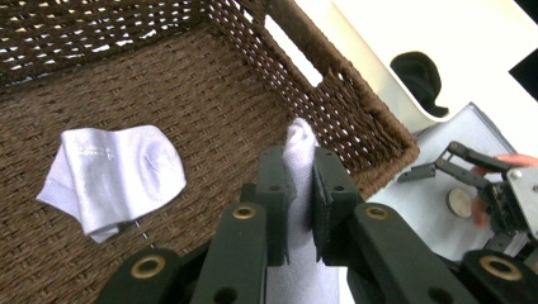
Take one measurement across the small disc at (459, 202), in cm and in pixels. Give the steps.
Real span ≈ 3.5 cm
Edge pixels: (459, 189), (459, 217)
Span in the image = 217 - 189 = 28 px
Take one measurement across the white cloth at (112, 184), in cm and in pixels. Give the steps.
Real span ≈ 8.6 cm
Edge pixels: (78, 129), (134, 220)
Span in the image = sqrt((134 - 78)^2 + (220 - 129)^2) = 107 px
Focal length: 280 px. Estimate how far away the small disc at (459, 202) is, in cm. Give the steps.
Distance = focal length * real span / span in the image = 280 * 3.5 / 28 = 35.0 cm
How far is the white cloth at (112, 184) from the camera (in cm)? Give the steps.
Distance = focal length * real span / span in the image = 280 * 8.6 / 107 = 22.5 cm
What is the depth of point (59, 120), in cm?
24.9
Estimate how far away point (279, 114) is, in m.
0.310
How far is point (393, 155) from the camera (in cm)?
21.2
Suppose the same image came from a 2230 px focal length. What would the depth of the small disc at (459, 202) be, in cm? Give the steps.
Distance = focal length * real span / span in the image = 2230 * 3.5 / 28 = 278.8 cm
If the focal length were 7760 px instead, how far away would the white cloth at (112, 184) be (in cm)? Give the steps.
Distance = focal length * real span / span in the image = 7760 * 8.6 / 107 = 623.7 cm
